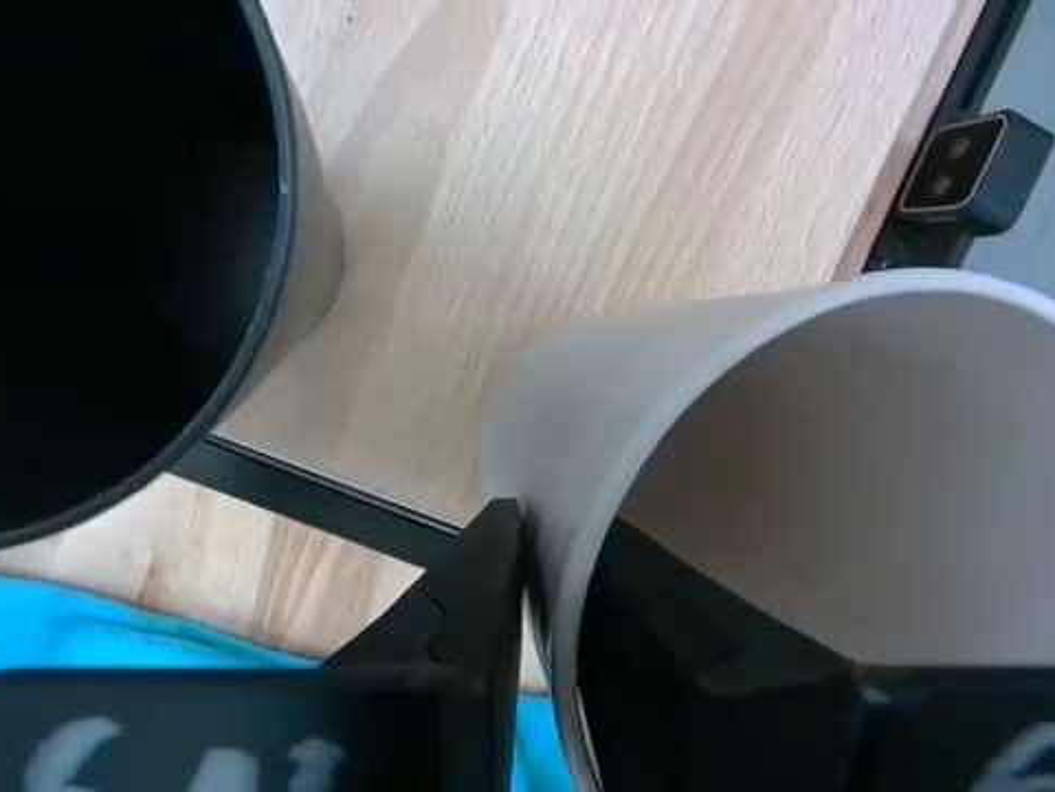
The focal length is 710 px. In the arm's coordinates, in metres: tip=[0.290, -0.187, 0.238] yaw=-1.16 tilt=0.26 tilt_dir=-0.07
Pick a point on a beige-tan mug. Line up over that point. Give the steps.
Beige-tan mug: pixel (860, 507)
Going straight down, the gripper lands at: (466, 430)
Gap right in the image ≈ 0.068 m
Gap up in the image ≈ -0.004 m
Image right, in the arm's axes = (cos(yaw), sin(yaw)) = (cos(-1.16), sin(-1.16)) = (0.399, -0.917)
Image up, in the arm's axes = (-sin(yaw), cos(yaw)) = (0.917, 0.399)
Move = gap right × image right + gap up × image up = 0.068 × (0.399, -0.917) + (-0.004) × (0.917, 0.399) = (0.023, -0.064) m
Goal = tip + move = (0.290, -0.187) + (0.023, -0.064) = (0.313, -0.251) m
Distance to move = √(0.023² + (-0.064)²) = 0.068 m
Lined up before the move (within 0.02 m)? 0.068 ≥ 0.02, so no
